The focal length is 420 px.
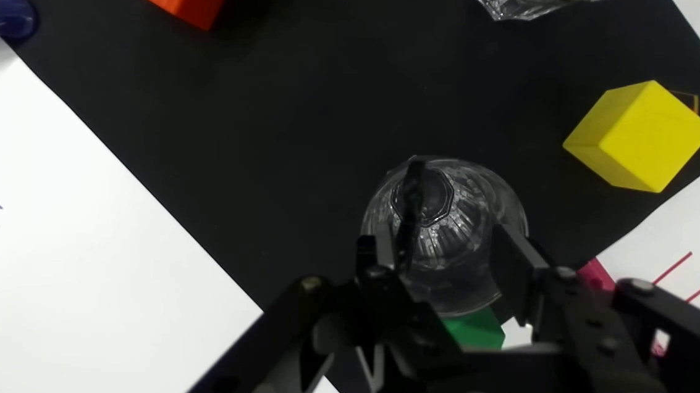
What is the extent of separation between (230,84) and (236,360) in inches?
10.23

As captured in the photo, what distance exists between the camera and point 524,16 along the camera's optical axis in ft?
0.920

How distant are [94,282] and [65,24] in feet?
0.655

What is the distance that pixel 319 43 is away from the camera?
303 mm

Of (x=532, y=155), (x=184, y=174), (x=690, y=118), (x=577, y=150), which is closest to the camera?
(x=690, y=118)

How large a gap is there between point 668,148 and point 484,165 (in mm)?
110

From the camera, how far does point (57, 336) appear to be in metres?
0.365

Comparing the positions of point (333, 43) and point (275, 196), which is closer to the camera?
point (333, 43)

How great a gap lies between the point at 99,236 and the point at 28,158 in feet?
0.261

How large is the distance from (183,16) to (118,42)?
0.264ft

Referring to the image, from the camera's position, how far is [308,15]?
0.983ft

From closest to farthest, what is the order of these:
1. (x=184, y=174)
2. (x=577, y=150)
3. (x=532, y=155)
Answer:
(x=577, y=150)
(x=532, y=155)
(x=184, y=174)

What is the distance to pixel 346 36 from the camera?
30.0 centimetres

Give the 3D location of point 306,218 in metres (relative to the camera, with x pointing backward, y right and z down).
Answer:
(-0.328, -0.033, 0.017)

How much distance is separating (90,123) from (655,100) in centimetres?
38.5

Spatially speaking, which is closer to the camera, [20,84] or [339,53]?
[339,53]

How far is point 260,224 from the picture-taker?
13.06 inches

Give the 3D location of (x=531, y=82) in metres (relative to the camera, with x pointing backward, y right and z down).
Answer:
(-0.297, 0.129, -0.081)

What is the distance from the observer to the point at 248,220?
1.089ft

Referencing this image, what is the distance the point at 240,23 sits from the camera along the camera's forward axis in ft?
0.999

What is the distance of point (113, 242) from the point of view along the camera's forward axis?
1.130 feet

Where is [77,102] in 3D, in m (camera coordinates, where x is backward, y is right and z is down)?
(-0.324, -0.205, -0.071)

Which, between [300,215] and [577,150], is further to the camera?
[300,215]
